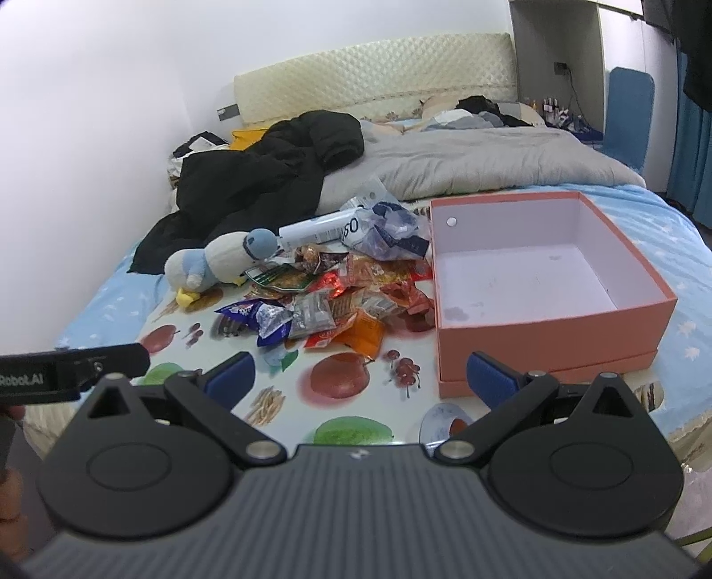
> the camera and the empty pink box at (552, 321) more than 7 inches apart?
yes
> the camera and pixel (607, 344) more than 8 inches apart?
yes
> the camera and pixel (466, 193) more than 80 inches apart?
no
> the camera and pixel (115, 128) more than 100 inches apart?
no
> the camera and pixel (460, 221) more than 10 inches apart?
yes
